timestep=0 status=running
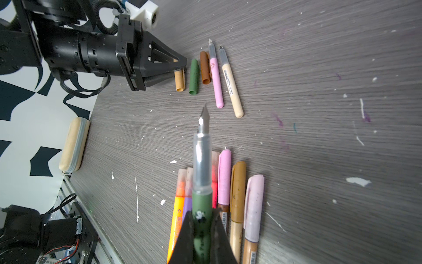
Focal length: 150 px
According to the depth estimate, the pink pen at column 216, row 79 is 21.8cm from the camera.
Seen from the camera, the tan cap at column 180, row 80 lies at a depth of 25.9cm.
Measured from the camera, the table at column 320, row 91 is 14.5cm away.
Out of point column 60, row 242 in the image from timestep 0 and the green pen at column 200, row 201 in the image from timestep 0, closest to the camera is the green pen at column 200, row 201 in the image from timestep 0.
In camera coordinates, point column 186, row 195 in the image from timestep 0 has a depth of 19.5cm.
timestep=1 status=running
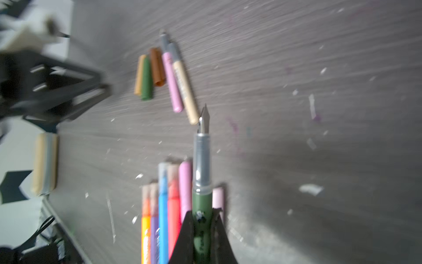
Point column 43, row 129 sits 54.3cm from the camera.
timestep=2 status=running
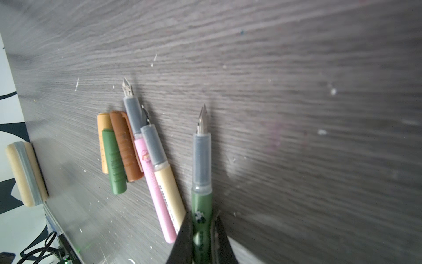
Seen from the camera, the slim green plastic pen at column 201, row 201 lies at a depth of 8.1cm.
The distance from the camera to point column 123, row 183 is 13.9cm.
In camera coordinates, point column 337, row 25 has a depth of 5.0cm.
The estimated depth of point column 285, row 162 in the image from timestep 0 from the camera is 14.7cm.
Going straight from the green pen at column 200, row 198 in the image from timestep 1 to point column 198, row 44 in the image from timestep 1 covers 16.8cm.
